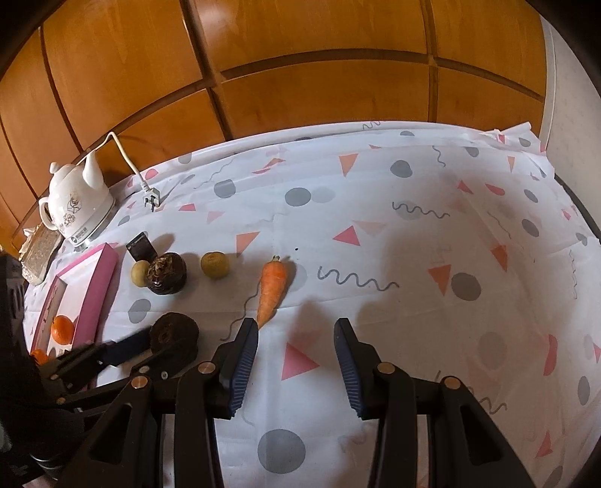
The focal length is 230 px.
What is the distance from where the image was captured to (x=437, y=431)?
2.02 inches

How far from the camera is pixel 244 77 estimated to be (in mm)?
286

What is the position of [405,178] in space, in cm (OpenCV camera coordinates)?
(13.9, -10.5, 25.6)

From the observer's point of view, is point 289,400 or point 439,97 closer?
point 289,400

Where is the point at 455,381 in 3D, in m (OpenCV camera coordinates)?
(0.064, 0.048, 0.066)

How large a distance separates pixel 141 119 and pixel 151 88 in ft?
0.235

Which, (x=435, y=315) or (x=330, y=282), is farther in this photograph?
(x=330, y=282)

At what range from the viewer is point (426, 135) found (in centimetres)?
32.0

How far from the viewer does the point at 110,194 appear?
381 millimetres

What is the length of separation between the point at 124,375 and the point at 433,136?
550 millimetres

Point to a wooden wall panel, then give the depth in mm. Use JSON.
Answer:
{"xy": [301, 68], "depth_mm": 277}

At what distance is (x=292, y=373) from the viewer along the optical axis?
0.473 ft

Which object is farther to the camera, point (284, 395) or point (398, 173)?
point (398, 173)

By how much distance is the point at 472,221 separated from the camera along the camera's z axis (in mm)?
200

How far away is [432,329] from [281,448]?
0.438 ft

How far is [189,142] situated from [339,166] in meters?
0.302

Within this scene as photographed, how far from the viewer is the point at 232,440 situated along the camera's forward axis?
0.115m

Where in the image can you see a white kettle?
(75, 205)

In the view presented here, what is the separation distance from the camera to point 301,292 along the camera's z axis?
0.614 feet
